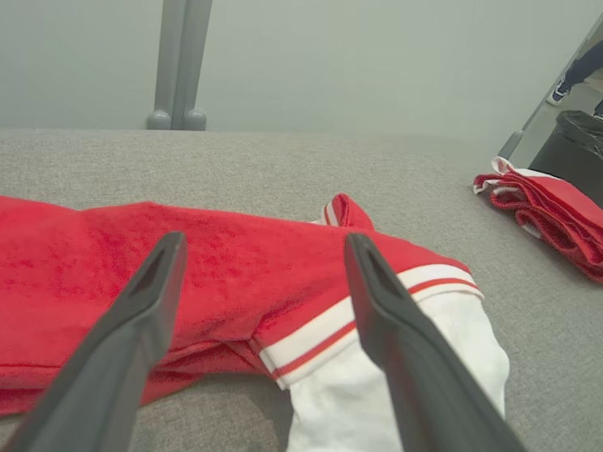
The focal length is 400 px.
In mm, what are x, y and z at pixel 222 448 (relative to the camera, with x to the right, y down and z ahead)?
(-33, 94, 164)

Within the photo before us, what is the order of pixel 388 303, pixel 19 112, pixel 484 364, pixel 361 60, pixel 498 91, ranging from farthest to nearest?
pixel 498 91 → pixel 361 60 → pixel 19 112 → pixel 484 364 → pixel 388 303

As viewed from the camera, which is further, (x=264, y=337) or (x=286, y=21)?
(x=286, y=21)

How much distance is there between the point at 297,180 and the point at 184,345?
0.728 feet

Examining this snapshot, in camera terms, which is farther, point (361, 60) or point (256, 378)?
point (361, 60)

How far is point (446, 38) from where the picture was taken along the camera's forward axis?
84.5cm

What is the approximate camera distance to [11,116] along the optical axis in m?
0.522

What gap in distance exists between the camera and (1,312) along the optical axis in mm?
142

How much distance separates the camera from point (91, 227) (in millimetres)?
168

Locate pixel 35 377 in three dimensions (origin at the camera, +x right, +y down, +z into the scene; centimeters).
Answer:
(-9.3, 5.4, 12.8)

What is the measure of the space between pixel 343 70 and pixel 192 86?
11.77 inches

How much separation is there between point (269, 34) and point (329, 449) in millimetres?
638

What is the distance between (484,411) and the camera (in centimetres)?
6.6

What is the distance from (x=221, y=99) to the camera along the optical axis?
0.689 metres

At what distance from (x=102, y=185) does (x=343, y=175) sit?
214 millimetres

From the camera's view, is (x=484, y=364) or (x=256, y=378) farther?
(x=484, y=364)

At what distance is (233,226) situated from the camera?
0.168 meters

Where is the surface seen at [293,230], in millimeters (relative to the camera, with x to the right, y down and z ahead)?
(-4, 2, 180)

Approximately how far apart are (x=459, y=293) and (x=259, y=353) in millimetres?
124

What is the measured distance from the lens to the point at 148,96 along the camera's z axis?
0.610 m

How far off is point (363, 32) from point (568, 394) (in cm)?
66.4

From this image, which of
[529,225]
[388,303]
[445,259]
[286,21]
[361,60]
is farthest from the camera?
[361,60]

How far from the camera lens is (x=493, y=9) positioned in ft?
2.787
